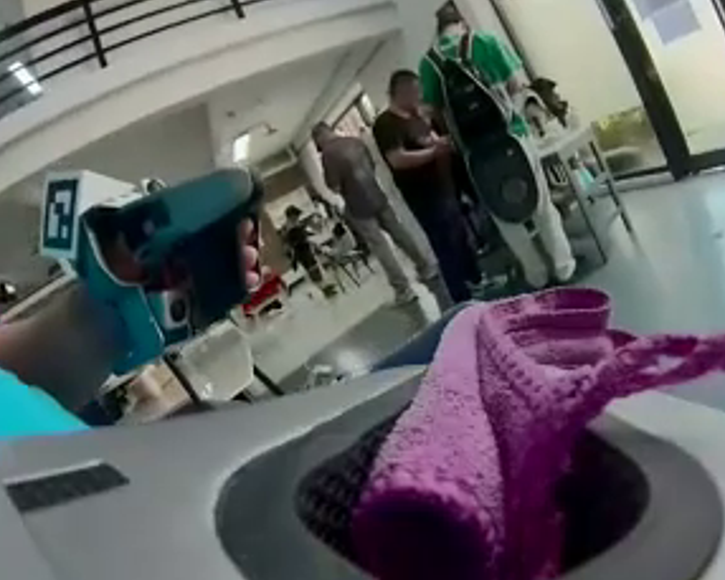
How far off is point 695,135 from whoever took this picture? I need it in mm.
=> I'd estimate 1981 millimeters.
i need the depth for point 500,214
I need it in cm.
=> Somewhere near 192.7 centimeters.
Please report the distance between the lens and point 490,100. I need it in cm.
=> About 164.8 centimeters from the camera.
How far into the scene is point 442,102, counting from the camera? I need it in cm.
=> Close to 181.2 centimeters.
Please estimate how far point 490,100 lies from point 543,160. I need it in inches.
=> I'd say 22.0 inches.
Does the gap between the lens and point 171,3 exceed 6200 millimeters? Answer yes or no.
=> No.
